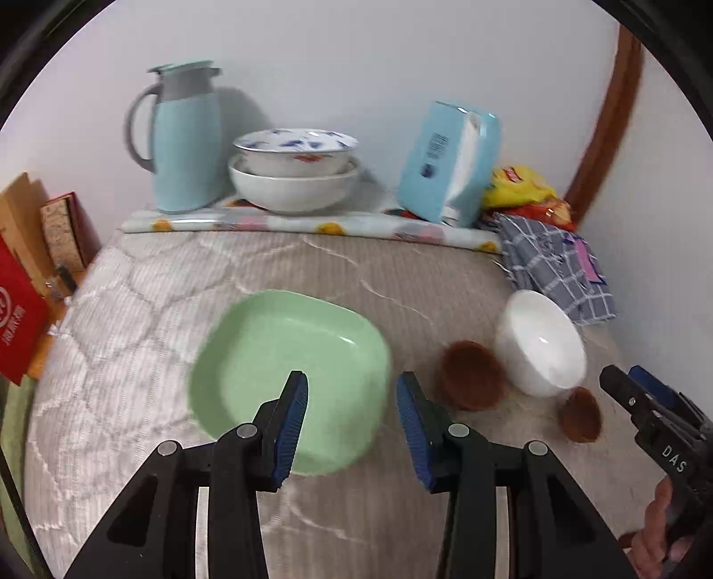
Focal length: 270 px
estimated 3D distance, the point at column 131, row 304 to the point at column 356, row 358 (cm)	27
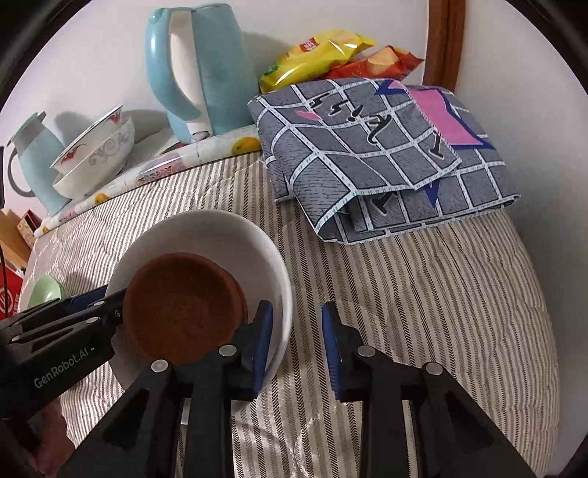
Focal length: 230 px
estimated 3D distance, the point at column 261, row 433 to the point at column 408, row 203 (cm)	22
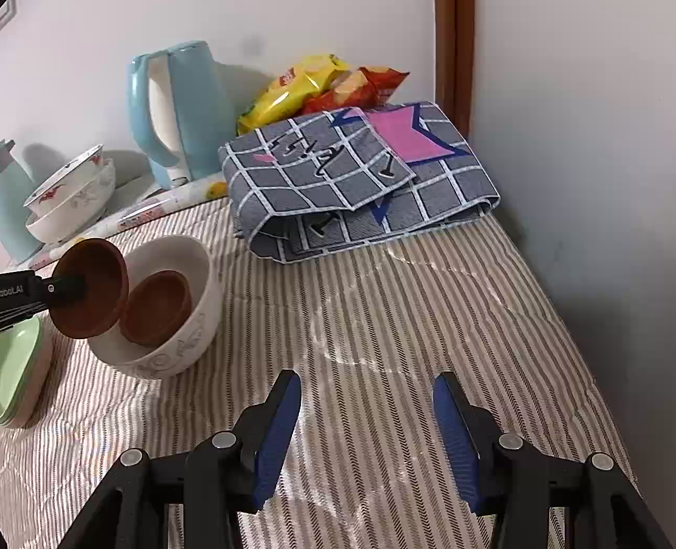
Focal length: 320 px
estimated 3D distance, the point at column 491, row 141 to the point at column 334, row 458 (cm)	51
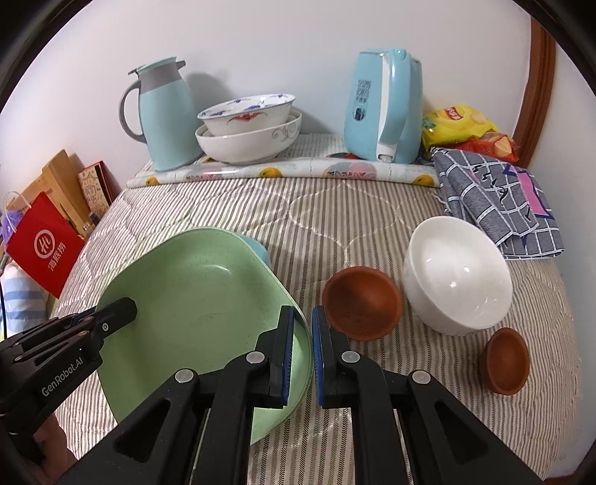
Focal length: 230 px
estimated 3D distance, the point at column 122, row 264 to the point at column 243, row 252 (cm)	26
